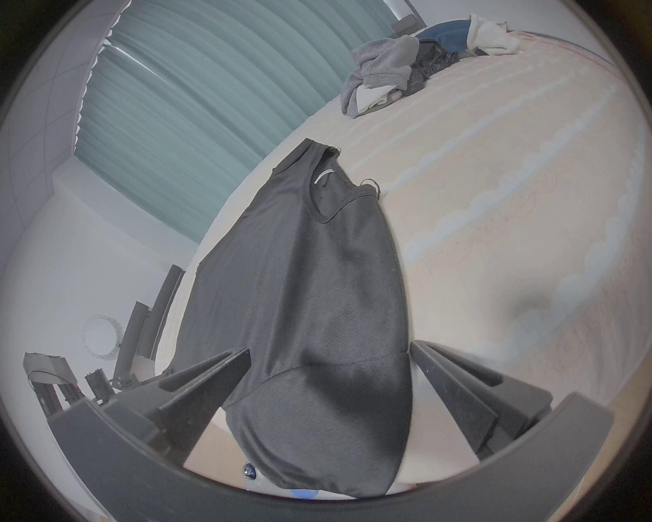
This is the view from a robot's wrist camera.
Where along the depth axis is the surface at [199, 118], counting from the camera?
105.8 centimeters
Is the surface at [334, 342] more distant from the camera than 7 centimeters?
Yep
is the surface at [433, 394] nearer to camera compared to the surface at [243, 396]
Yep
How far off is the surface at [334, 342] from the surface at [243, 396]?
10.9 centimeters
